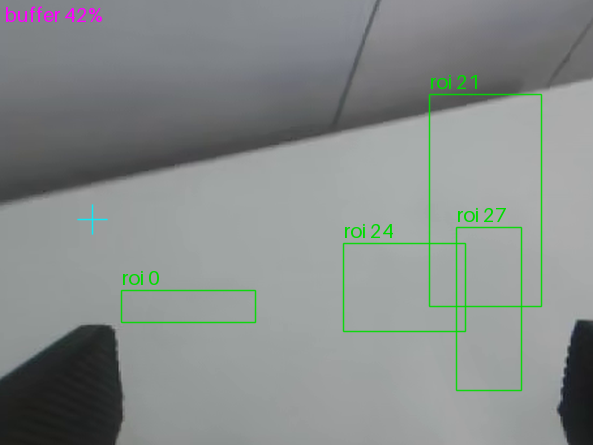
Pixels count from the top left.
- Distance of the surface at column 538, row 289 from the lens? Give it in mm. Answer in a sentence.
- Its depth is about 595 millimeters.
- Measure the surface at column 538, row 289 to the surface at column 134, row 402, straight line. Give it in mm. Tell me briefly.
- Estimated: 307 millimeters.
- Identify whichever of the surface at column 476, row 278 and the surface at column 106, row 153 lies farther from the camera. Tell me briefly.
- Probably the surface at column 106, row 153.
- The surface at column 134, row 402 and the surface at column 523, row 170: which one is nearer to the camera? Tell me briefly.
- Looks like the surface at column 134, row 402.
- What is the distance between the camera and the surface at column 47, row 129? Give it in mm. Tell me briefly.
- Approximately 644 millimeters.
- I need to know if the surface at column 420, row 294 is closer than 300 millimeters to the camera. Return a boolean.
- False
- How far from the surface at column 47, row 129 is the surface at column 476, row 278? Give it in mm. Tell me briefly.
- About 355 millimeters.
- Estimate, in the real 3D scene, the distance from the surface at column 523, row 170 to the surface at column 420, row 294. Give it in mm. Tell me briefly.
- About 162 millimeters, straight-line.
